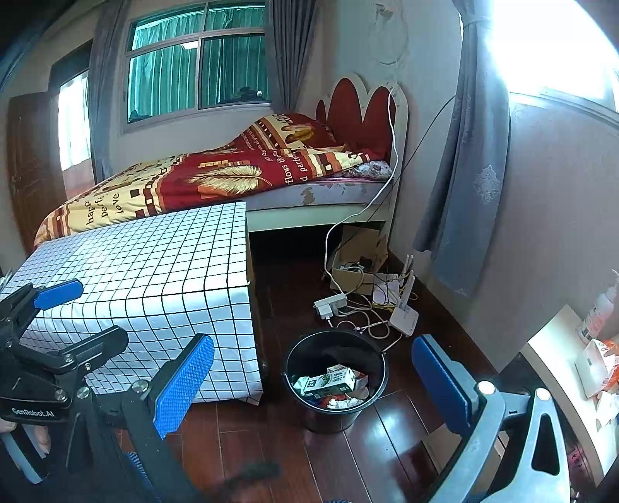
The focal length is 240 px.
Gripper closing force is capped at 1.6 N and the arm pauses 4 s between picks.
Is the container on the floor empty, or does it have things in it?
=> It has some discarded packaging and other rubbish in it.
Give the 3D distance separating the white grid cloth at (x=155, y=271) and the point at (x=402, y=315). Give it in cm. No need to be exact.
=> 89 centimeters
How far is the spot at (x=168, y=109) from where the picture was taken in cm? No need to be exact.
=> 168 centimeters
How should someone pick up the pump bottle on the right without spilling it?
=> Grip its body, keep it upright
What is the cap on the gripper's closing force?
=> 1.6 N
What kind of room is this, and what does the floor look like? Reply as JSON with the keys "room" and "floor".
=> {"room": "bedroom", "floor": "dark reddish-brown, shiny planks"}
